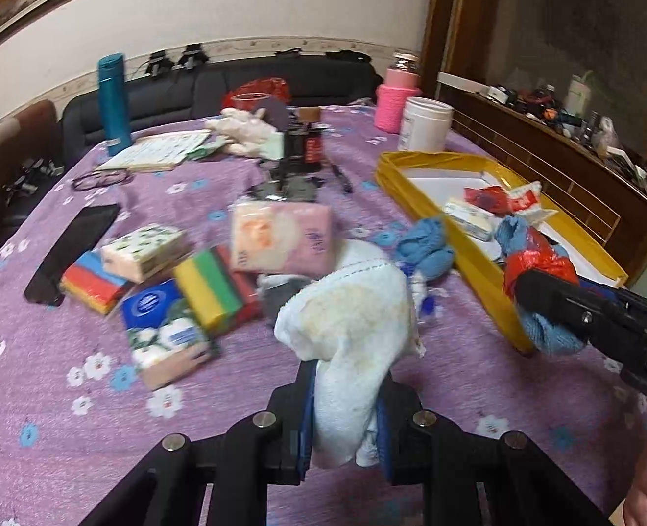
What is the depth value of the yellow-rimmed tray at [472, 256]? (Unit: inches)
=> It's about 9.9 in away.
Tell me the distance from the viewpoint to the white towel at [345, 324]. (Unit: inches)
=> 3.7 in or so.
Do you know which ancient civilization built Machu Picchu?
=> Machu Picchu was built by the Inca civilization.
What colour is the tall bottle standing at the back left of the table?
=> Teal blue
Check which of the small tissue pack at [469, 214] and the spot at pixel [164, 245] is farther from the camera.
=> The farther one is the small tissue pack at [469, 214].
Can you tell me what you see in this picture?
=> I see a cluttered table with packs of tissues, cloths, a tray and other household items, while my gripper holds a stained white cloth and another gripper holds something at the right.
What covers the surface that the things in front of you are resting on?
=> A purple floral tablecloth
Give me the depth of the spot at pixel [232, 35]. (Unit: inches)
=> Around 49.8 in.
